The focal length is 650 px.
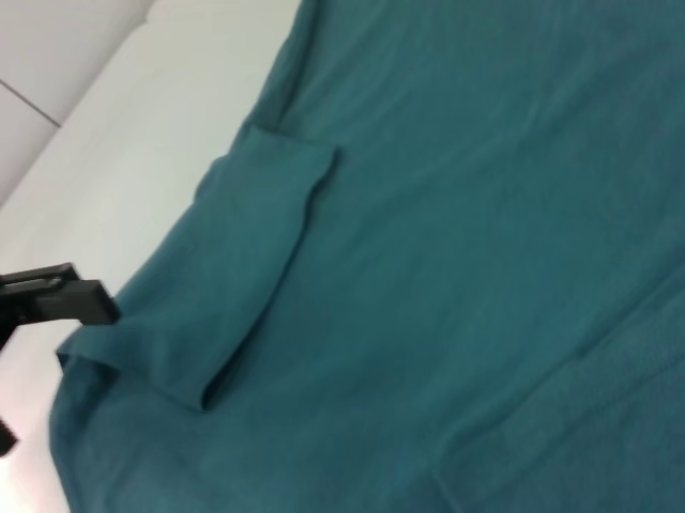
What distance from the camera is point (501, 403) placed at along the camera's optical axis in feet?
0.90

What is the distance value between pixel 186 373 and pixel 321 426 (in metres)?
0.12

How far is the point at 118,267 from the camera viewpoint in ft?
1.74

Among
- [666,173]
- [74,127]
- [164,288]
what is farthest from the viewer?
[74,127]

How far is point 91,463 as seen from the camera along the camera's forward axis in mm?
406

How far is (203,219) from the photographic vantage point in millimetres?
466

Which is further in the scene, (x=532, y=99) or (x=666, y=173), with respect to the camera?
(x=532, y=99)

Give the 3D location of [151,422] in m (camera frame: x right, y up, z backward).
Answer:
(-0.119, -0.099, -0.393)

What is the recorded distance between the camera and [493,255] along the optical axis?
317 mm

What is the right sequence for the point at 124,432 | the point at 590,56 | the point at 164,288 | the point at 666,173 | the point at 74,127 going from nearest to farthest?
the point at 666,173 < the point at 590,56 < the point at 124,432 < the point at 164,288 < the point at 74,127

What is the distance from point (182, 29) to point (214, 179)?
299 millimetres

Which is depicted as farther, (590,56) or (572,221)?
(590,56)

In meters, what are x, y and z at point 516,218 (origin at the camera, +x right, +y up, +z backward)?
(0.083, 0.020, -0.320)

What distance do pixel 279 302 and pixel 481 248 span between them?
130 mm

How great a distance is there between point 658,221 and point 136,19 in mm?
723

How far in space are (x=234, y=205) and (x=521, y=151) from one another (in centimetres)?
20.7

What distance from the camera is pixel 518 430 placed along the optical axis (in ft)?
0.87

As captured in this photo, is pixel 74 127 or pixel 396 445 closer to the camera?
pixel 396 445

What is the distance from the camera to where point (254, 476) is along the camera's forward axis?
1.085ft

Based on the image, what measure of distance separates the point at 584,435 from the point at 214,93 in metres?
0.45

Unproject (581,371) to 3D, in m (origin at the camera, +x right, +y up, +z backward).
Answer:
(0.093, -0.045, -0.261)

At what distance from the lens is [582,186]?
30.7cm

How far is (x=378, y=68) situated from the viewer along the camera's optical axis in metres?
0.45
